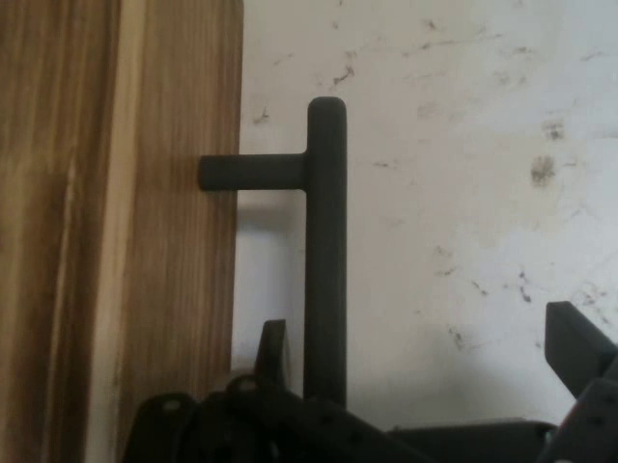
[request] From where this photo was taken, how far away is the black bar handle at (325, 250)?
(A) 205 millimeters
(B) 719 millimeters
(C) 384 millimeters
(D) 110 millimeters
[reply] A
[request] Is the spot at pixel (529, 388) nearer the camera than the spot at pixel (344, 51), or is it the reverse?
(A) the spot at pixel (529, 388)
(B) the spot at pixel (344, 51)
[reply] A
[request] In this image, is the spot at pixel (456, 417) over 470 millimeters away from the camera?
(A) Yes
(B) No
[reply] B
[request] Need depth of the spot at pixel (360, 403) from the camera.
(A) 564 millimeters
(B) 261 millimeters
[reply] B
